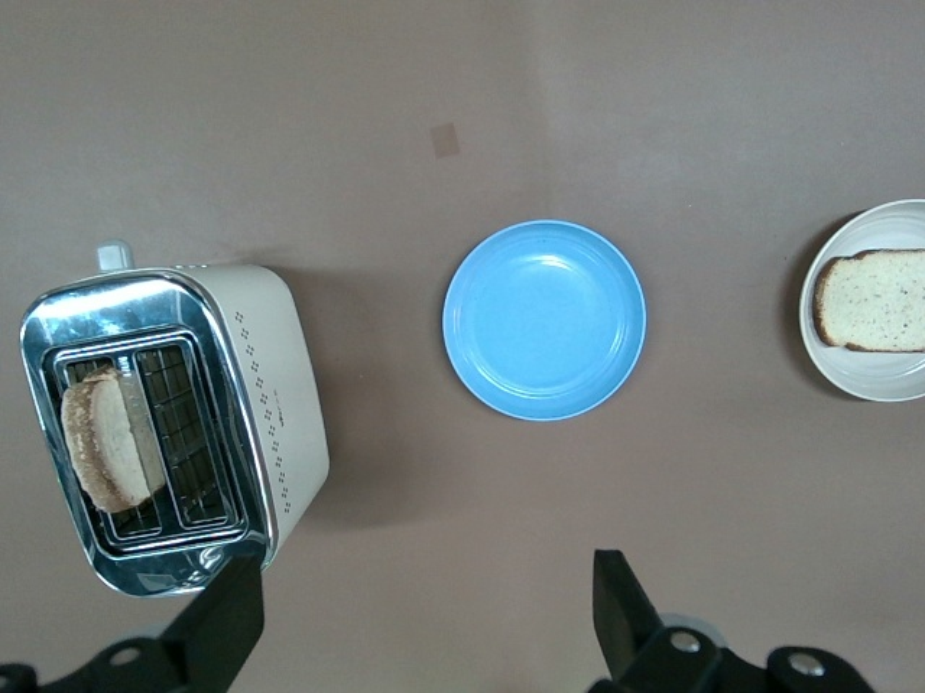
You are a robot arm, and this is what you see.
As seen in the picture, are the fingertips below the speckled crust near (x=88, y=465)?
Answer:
yes
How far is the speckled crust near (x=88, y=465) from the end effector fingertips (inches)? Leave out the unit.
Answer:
12.3
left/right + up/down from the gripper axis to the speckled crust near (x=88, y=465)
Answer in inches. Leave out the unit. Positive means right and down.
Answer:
[-9.4, 1.2]
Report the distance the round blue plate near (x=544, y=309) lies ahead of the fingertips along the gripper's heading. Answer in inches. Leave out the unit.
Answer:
16.0
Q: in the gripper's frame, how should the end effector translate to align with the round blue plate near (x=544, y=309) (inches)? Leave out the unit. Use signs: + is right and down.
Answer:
[3.4, -2.8]
